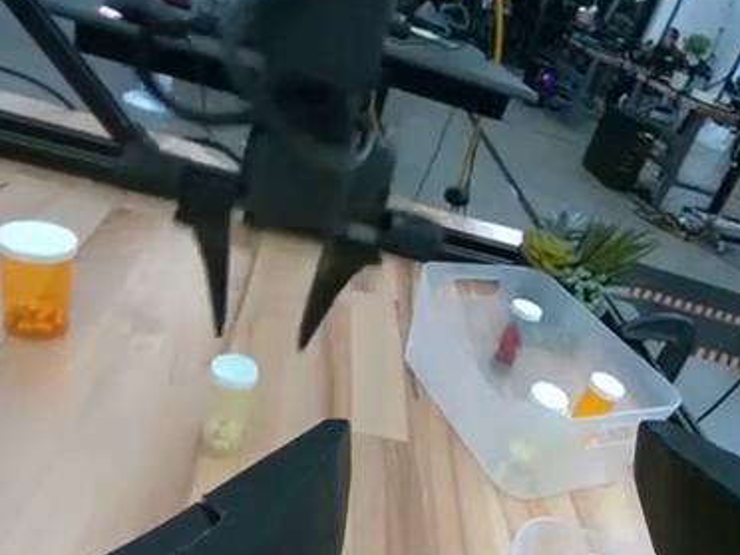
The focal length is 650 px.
How far to the side of the end effector does the orange medicine bottle at column 36, row 243 lie, in mm?
Answer:
262 millimeters to the left
Forward distance along the approach axis, fingertips to the orange medicine bottle at column 36, row 243, in mm?
Answer:
291 millimeters
